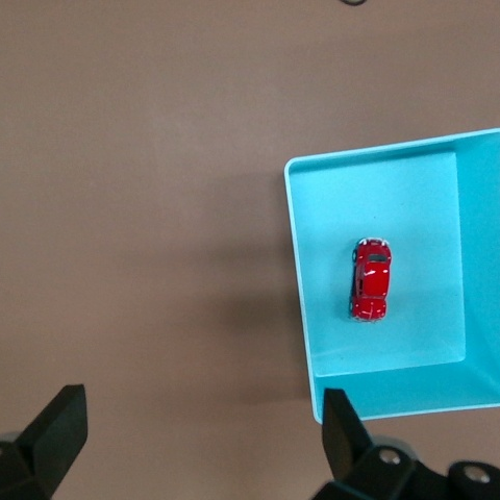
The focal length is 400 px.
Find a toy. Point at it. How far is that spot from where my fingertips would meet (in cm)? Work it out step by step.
Where the fingertips would meet: at (208, 398), depth ≈ 16.4 cm
Toy: at (369, 280), depth ≈ 51.6 cm
Ahead = object depth − fingertip depth = 51.6 − 16.4 = 35.2 cm
Right of the fingertips ≈ 18.3 cm
Down from the fingertips ≈ -2.2 cm
Total distance = √(ahead² + right² + down²) = √(35.2² + 18.3² + (-2.2)²) = 39.7 cm
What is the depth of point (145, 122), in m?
0.533
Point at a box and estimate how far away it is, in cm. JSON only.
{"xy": [490, 250], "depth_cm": 48.1}
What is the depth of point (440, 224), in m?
0.536
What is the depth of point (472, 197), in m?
0.500
